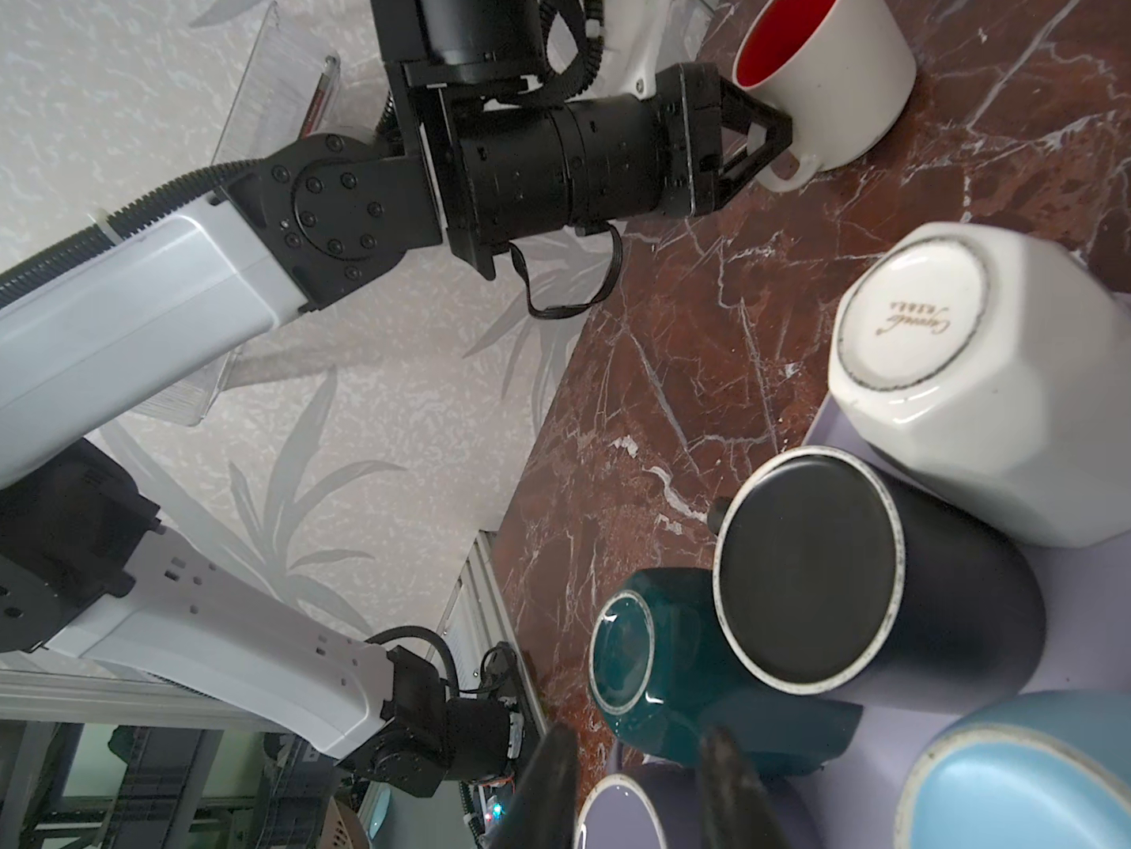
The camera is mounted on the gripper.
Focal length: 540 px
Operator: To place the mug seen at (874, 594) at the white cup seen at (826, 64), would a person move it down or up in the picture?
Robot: Up.
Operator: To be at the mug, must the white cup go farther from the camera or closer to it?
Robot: Closer.
